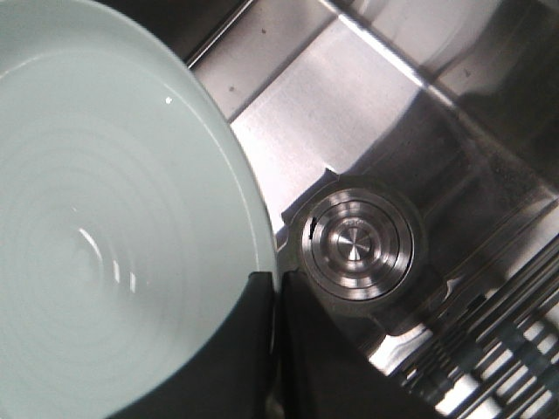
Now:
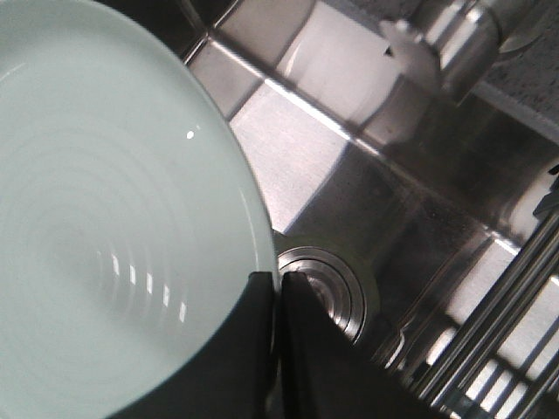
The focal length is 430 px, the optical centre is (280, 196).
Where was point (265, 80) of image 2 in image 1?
[339, 16]
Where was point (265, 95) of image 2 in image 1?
[337, 32]
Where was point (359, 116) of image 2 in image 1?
[435, 62]
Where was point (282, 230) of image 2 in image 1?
[337, 171]
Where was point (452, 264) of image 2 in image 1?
[510, 222]
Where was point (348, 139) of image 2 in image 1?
[420, 84]
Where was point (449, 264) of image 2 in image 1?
[507, 223]
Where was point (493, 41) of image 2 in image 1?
out of view
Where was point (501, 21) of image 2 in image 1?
out of view
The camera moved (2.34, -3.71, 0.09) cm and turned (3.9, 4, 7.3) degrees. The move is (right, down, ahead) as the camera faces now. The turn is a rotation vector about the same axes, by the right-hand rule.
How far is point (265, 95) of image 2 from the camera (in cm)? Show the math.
Same point in image 1: (337, 32)
Lens distortion: small
Without the rotation = (337, 32) rotated by (-3.9, -4, -7.3) degrees = (287, 62)
Shift in y = 62 - 95 = -33 px
Pixels from centre = 62 - 196 = -134 px
Depth = (focal length × move down - pixels from centre × move ahead) / shift = (430 × (-3.71) - (-134) × 0.09) / (-33) = (-1595.3 - (-12.06)) / (-33) = -1583.24 / (-33) = 48.0 cm
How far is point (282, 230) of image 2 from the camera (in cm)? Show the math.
Same point in image 1: (337, 171)
Lens distortion: small
Without the rotation = (337, 171) rotated by (-3.9, -4, -7.3) degrees = (305, 195)
Shift in y = 195 - 230 = -35 px
Pixels from centre = 195 - 196 = -1 px
Depth = (focal length × move down - pixels from centre × move ahead) / shift = (430 × (-3.71) - (-1) × 0.09) / (-35) = (-1595.3 - (-0.09)) / (-35) = -1595.21 / (-35) = 45.6 cm
